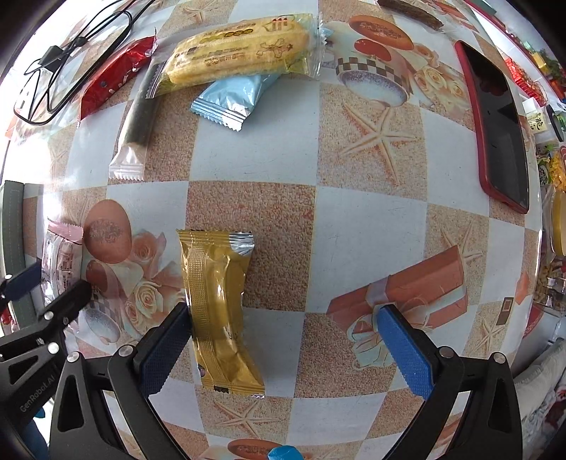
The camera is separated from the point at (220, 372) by 0.11 m.
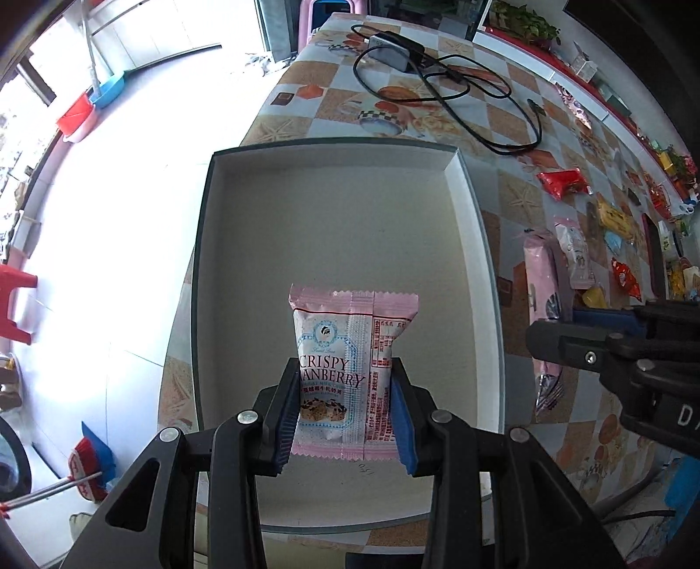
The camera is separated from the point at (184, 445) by 0.06 m.
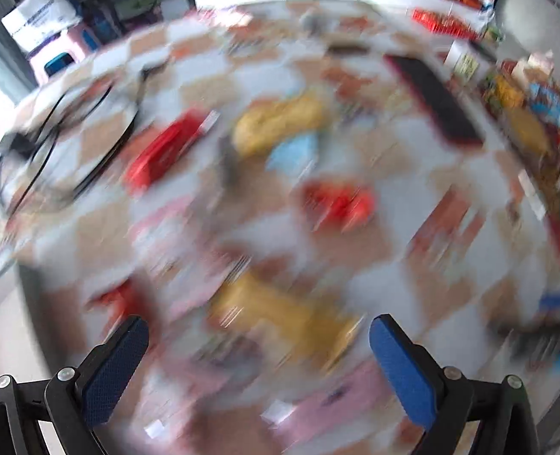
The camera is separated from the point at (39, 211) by 0.24 m.
